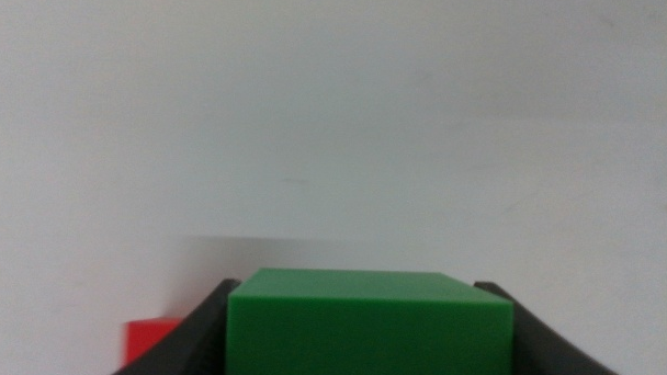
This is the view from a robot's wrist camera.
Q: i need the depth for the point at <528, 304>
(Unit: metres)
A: 0.300
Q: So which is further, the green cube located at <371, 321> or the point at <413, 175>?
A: point at <413, 175>
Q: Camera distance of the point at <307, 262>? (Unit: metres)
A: 0.301
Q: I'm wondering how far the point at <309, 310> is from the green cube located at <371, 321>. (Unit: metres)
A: 0.012
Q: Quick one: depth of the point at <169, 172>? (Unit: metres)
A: 0.298
